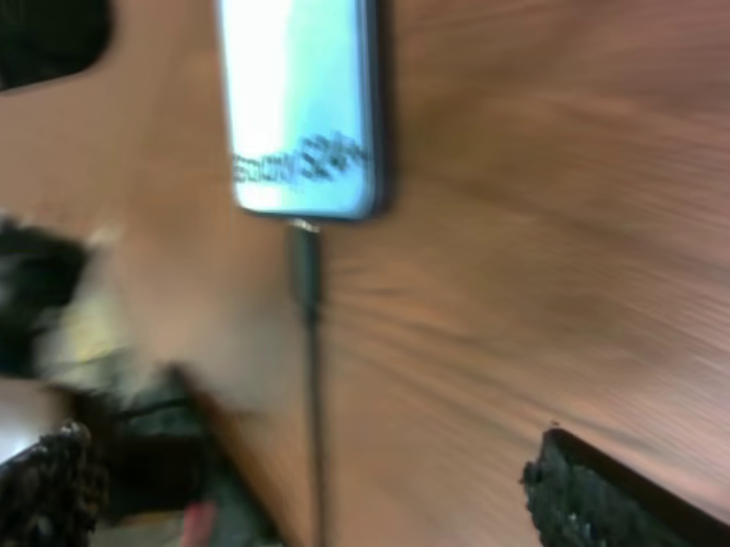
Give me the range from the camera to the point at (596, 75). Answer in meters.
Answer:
The point at (596, 75) sits about 0.314 m away.
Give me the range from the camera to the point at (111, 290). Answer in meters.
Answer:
The point at (111, 290) sits about 0.799 m away.
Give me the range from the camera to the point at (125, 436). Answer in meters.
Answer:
The point at (125, 436) sits about 0.354 m away.
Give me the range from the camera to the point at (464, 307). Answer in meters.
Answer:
The point at (464, 307) sits about 0.332 m away.
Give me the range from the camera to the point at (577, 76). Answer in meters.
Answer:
The point at (577, 76) sits about 0.323 m away.
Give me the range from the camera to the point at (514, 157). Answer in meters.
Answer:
The point at (514, 157) sits about 0.337 m away.
